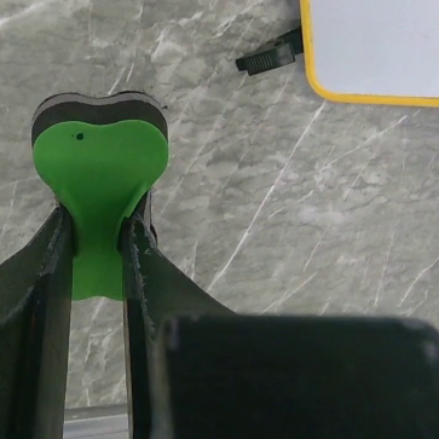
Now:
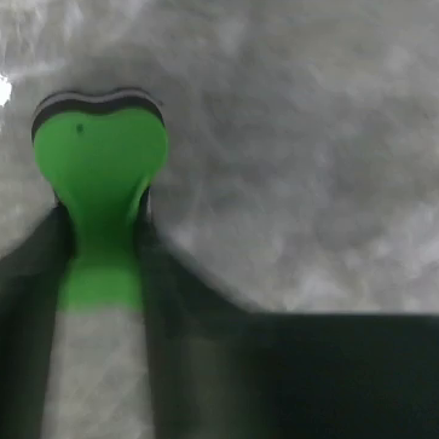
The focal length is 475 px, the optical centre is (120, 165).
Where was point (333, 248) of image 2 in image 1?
[171, 13]
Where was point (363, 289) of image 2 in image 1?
[194, 47]
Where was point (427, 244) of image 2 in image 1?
[222, 15]
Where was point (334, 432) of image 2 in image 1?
on the gripper
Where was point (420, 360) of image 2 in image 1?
on the gripper
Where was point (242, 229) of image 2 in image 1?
out of view
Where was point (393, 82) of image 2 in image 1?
out of view
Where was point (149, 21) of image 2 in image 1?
out of view
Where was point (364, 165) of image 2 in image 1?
out of view
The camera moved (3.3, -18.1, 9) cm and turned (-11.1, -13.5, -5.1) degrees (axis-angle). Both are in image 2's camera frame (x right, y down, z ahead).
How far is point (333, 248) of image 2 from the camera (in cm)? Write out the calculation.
Same point in image 1: (171, 13)
Lens distortion: small
With the camera's turn undone = (171, 13) rotated by (11.1, 13.5, 5.1) degrees = (320, -99)
Disparity in y = -99 - 248 = -347 px
Pixels from centre = -99 - 165 = -264 px
Depth = (focal length · move down - pixels from centre · move ahead) / disparity = (475 · (-18.1) - (-264) · 9) / (-347) = (-8597.5 - (-2376)) / (-347) = -6221.5 / (-347) = 17.9 cm
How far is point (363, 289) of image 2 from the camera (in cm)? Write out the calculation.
Same point in image 1: (194, 47)
Lens distortion: small
With the camera's turn undone = (194, 47) rotated by (11.1, 13.5, 5.1) degrees = (343, -57)
Disparity in y = -57 - 289 = -346 px
Pixels from centre = -57 - 165 = -222 px
Depth = (focal length · move down - pixels from centre · move ahead) / disparity = (475 · (-18.1) - (-222) · 9) / (-346) = (-8597.5 - (-1998)) / (-346) = -6599.5 / (-346) = 19.1 cm
